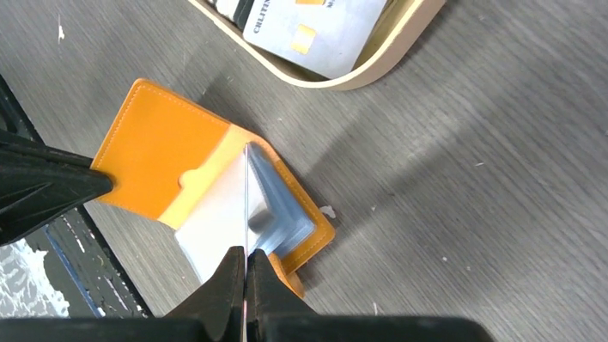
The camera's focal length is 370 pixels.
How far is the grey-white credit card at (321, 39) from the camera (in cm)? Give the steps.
Real size ~ 5.5 cm
Edges: (246, 39), (367, 39)
Apparent size = 367 - 246 = 121 px
Distance = focal length * real size / apparent size = 370 * 5.5 / 121 = 16.8 cm
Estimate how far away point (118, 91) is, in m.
0.297
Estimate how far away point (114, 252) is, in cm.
33.9
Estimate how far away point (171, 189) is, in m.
0.256
